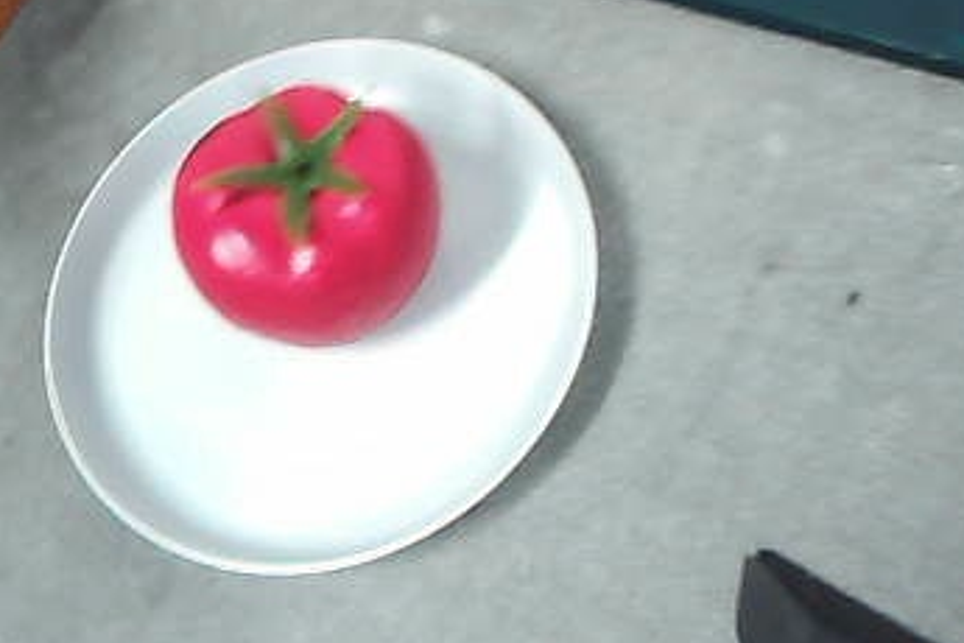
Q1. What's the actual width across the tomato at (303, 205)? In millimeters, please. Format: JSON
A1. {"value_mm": 77}

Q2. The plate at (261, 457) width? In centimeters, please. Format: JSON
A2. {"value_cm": 18.6}

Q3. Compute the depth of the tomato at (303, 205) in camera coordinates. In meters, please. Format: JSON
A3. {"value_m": 0.359}

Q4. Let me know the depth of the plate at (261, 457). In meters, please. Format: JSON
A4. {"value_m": 0.399}

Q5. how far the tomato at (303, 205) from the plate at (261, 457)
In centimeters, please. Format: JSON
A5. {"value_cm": 8.8}

